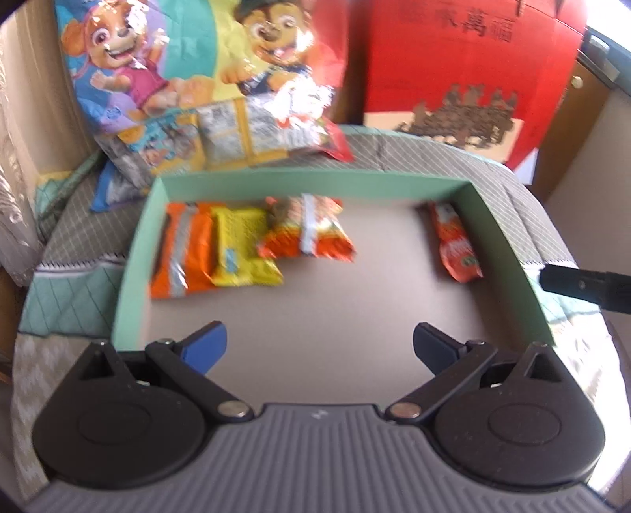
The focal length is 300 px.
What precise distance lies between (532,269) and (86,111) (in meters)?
0.603

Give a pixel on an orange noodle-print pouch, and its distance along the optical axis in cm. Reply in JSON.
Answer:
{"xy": [310, 233], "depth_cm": 25.2}

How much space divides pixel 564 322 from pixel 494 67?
408mm

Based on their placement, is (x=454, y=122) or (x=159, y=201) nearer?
(x=159, y=201)

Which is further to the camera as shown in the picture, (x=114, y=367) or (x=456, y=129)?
(x=456, y=129)

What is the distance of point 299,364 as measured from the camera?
23.0 cm

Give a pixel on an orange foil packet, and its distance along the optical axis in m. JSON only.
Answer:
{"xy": [183, 251], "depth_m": 0.256}

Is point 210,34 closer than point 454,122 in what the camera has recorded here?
Yes

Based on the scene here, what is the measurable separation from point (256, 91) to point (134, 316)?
0.268 m

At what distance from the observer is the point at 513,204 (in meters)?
0.412

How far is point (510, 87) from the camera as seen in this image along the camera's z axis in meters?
0.380

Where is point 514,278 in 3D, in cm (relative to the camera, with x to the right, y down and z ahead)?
(21.3, 2.6, 26.6)

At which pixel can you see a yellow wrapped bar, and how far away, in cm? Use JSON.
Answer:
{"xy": [240, 246], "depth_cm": 26.6}

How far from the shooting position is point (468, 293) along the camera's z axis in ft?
0.956

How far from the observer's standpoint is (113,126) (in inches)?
9.80

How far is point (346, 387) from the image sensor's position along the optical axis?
0.222 metres

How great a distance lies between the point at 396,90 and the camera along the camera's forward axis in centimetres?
38.5

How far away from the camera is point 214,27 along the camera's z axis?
0.794ft

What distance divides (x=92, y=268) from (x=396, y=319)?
32.4 cm

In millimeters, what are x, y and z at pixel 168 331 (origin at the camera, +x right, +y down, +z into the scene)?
(-132, 69, 230)

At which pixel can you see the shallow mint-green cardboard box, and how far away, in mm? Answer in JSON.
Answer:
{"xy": [315, 183], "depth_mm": 310}
